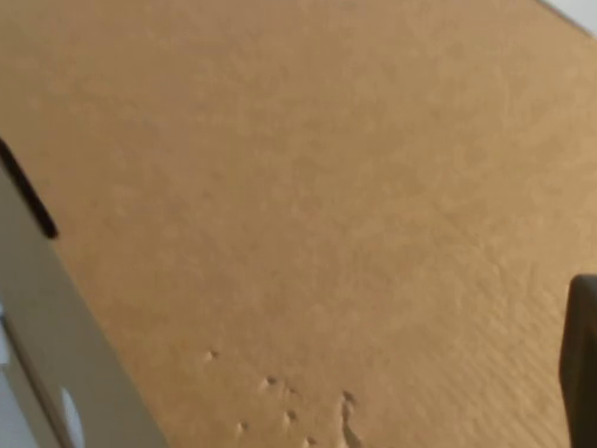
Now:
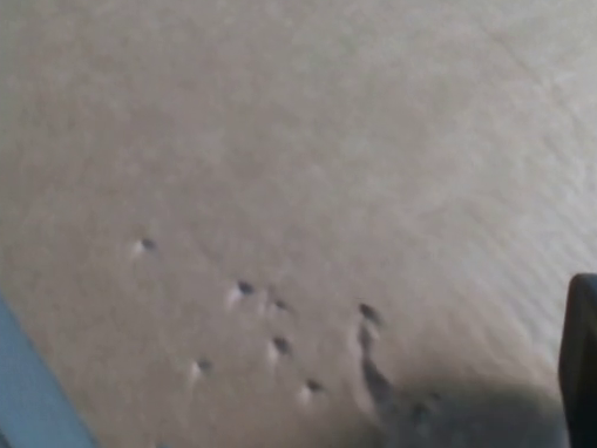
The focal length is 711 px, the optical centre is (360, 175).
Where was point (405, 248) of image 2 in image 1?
[374, 356]
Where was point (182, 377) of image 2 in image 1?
[232, 432]
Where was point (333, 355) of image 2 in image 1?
[324, 422]
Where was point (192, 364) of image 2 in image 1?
[238, 424]
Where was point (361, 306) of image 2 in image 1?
[344, 392]
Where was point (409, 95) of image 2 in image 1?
[383, 258]
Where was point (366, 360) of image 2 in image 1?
[345, 426]
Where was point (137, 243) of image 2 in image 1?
[208, 353]
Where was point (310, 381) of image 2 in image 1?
[309, 438]
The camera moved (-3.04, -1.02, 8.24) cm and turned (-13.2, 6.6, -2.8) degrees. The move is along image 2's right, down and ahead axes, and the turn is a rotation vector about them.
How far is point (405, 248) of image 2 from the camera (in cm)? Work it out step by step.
Match in image 1: (374, 356)
Lens distortion: small
With the camera's turn undone = (374, 356) rotated by (13.2, -6.6, 2.8) degrees = (288, 187)
Parallax in x = 288 − 405 = -117 px
Pixels from centre = 288 − 360 = -72 px
Depth = (focal length × move right − pixels from centre × move ahead) ÷ parallax = (711 × (-3.04) − (-72) × 8.24) ÷ (-117) = (-2161.44 − (-593.28)) ÷ (-117) = -1568.16 ÷ (-117) = 13.4 cm
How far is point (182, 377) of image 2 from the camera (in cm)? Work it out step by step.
Match in image 1: (232, 432)
Lens distortion: small
With the camera's turn undone = (232, 432) rotated by (13.2, -6.6, 2.8) degrees = (146, 254)
Parallax in y = 254 − 377 = -123 px
Pixels from centre = 254 − 175 = 79 px
Depth = (focal length × move down − pixels from centre × move ahead) ÷ parallax = (711 × (-1.02) − 79 × 8.24) ÷ (-123) = (-725.22 − 650.96) ÷ (-123) = -1376.18 ÷ (-123) = 11.2 cm
